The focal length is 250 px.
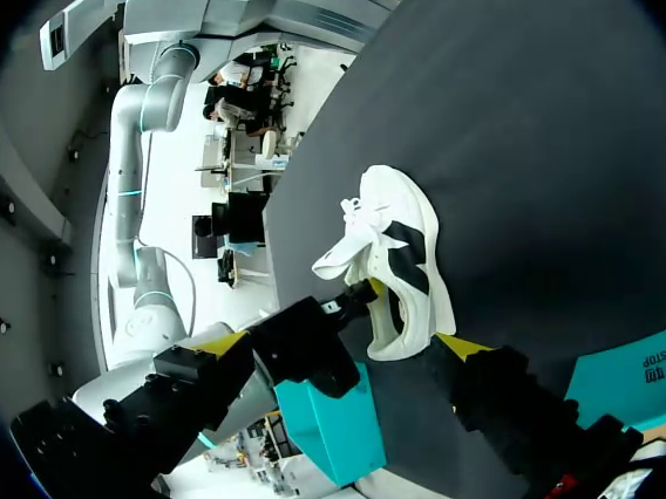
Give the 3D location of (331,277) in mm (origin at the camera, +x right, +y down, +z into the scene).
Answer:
(-2, 34, 308)

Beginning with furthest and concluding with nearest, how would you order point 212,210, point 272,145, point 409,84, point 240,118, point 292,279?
point 240,118 > point 272,145 > point 212,210 > point 292,279 > point 409,84

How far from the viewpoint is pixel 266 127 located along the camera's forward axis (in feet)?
10.60

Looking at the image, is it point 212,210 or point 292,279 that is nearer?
point 292,279

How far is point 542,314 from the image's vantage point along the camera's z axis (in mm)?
195

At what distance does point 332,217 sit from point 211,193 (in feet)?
10.61

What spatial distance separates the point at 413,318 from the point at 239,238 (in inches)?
78.30

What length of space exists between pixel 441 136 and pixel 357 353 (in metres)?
0.47

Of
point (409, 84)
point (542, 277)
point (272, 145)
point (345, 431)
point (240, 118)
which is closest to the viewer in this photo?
point (542, 277)

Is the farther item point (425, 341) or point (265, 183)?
point (265, 183)

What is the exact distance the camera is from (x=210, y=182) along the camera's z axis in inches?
124.54

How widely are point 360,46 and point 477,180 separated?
29.75 inches

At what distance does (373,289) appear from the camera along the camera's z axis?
0.965 feet

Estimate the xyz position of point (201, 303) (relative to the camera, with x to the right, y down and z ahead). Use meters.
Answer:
(-1.674, 0.696, 2.777)

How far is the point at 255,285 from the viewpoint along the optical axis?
3.19 m

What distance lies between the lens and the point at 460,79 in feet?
0.83

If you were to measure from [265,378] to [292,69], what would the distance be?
4081 millimetres

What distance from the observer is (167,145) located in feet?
9.79

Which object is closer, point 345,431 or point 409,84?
point 409,84

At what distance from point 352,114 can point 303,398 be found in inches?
34.10

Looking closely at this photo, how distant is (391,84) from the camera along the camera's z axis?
37.4 centimetres

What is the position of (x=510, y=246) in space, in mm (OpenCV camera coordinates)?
(205, -2, 233)

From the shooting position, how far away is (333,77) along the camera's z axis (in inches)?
80.02
